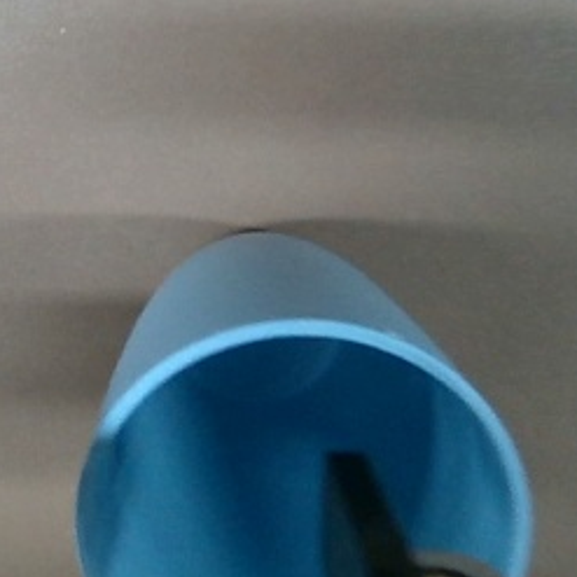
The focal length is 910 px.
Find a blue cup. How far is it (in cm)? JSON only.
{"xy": [269, 358], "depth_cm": 25.2}
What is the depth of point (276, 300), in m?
0.158
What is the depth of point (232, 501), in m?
0.206
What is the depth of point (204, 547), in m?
0.184
